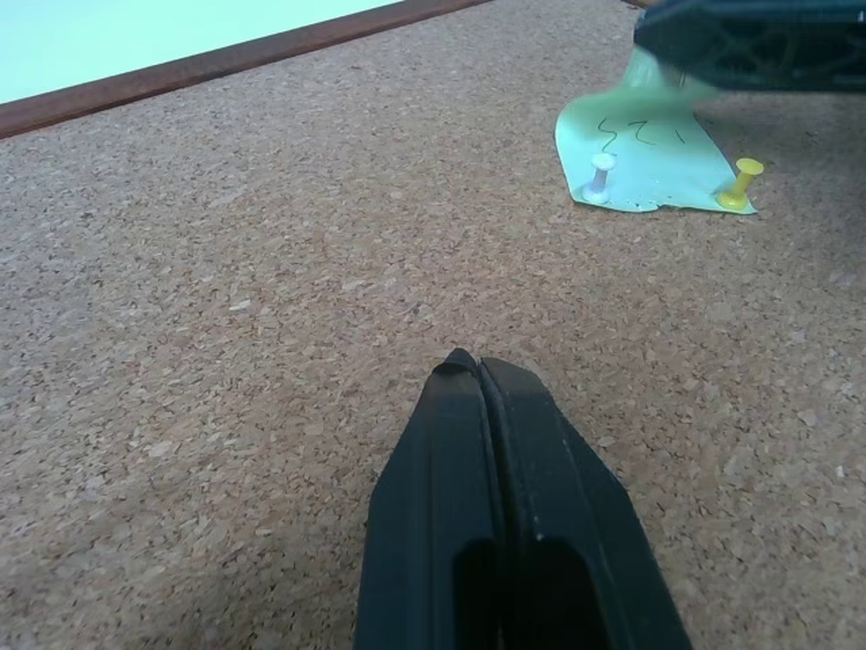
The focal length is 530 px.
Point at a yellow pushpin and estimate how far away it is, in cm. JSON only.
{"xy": [732, 198], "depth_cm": 14.4}
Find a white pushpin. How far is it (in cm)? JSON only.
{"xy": [601, 169], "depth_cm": 13.7}
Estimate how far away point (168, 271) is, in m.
0.12
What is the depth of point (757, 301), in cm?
12.1
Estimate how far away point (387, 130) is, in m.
0.17
